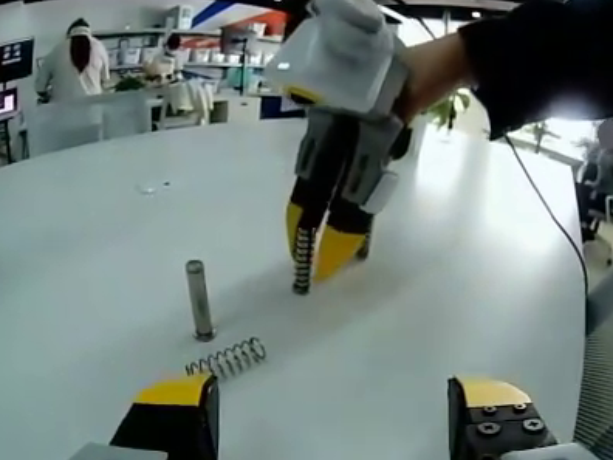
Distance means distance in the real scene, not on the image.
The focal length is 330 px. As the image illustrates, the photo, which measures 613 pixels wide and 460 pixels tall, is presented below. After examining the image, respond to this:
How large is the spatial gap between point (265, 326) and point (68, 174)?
613mm

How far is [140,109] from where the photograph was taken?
3.171 feet

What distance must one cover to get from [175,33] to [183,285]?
408.3cm

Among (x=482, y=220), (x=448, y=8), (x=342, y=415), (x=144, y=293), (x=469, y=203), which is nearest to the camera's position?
(x=342, y=415)

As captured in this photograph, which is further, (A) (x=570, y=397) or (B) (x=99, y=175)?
(B) (x=99, y=175)

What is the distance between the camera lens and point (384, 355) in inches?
8.34

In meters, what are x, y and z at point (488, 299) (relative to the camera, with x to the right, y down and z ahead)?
(0.177, 0.067, 0.277)

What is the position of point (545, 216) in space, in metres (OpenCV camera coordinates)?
(0.490, -0.032, 0.539)

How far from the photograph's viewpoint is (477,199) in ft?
1.90

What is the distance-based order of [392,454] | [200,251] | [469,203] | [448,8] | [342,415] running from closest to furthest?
[392,454] → [342,415] → [200,251] → [469,203] → [448,8]

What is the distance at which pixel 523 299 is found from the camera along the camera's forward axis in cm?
27.7

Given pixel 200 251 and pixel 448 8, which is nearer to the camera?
pixel 200 251

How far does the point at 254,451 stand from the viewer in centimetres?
13.9

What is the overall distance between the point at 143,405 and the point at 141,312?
16.6cm

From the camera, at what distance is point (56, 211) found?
384 mm

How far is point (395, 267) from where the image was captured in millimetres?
323

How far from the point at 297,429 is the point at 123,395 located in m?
0.11

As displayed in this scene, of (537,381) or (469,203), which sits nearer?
(537,381)

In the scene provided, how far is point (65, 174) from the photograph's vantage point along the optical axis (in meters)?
0.56

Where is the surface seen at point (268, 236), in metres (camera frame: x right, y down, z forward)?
(-0.043, 0.007, 0.366)

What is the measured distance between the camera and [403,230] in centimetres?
41.3

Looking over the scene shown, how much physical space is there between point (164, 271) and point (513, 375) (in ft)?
1.00
